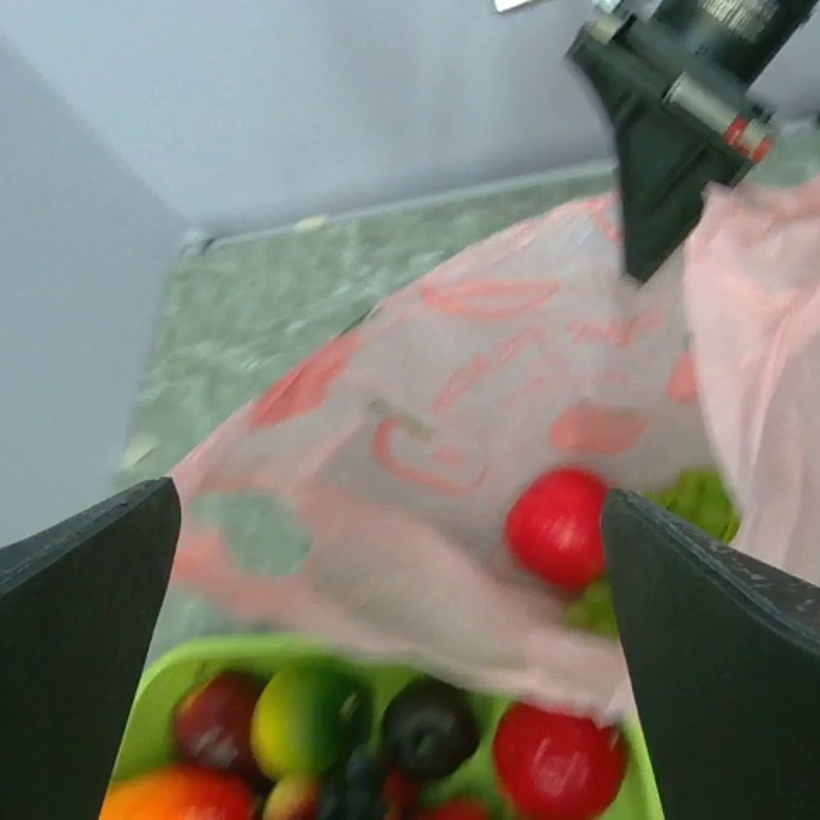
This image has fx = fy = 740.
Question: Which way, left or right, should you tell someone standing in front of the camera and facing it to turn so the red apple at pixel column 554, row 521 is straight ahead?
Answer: left

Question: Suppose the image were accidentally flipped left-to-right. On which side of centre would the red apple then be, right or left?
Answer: left

